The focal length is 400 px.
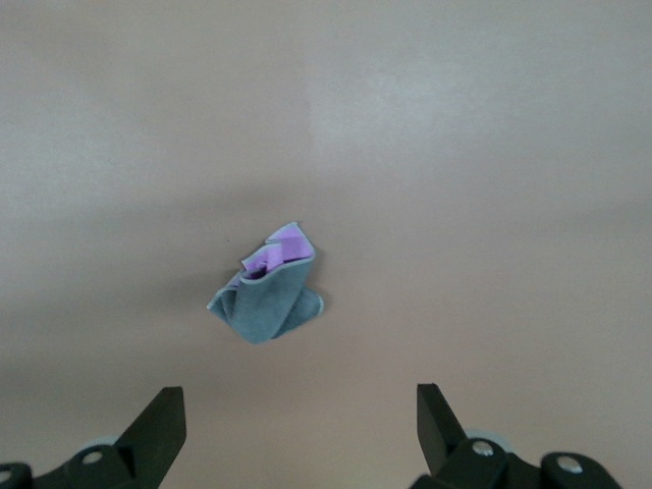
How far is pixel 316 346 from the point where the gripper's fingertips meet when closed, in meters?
0.402

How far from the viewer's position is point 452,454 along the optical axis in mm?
107

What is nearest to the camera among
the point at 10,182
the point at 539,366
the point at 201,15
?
the point at 201,15

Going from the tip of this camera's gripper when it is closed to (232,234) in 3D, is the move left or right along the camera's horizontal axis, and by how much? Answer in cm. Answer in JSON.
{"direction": "left", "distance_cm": 11.5}

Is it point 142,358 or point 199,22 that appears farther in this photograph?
point 142,358

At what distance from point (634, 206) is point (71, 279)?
2.480 feet

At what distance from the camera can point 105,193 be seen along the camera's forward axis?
0.506 m

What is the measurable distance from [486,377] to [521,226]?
0.732ft

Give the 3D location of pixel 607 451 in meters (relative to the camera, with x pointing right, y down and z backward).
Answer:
(0.427, 0.314, -0.597)

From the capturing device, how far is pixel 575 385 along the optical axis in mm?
571

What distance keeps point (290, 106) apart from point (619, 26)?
0.400m

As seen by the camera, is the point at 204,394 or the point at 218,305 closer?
the point at 218,305

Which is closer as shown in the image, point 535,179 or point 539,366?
point 535,179

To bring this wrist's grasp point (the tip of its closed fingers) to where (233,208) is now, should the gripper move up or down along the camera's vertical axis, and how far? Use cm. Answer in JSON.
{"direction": "up", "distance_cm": 10.9}

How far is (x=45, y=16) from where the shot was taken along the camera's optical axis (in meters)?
0.459

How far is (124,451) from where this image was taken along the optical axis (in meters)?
0.113

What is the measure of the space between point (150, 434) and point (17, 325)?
22.52 inches

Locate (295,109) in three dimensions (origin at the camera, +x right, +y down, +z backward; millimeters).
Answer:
(-40, -168, -483)

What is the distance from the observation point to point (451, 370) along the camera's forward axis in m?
0.565

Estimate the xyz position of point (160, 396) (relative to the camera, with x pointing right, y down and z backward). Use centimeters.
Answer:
(-6.1, 5.5, -14.3)

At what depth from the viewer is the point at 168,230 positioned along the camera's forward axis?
518 mm

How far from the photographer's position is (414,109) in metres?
0.483

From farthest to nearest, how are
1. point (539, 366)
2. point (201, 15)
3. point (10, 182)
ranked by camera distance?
point (539, 366) > point (10, 182) > point (201, 15)

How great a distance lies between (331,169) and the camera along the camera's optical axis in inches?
19.70

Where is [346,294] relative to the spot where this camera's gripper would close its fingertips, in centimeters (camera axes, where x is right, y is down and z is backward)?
(3.6, 0.7, -37.6)

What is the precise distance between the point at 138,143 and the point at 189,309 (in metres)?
0.228

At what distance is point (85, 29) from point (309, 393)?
55.0cm
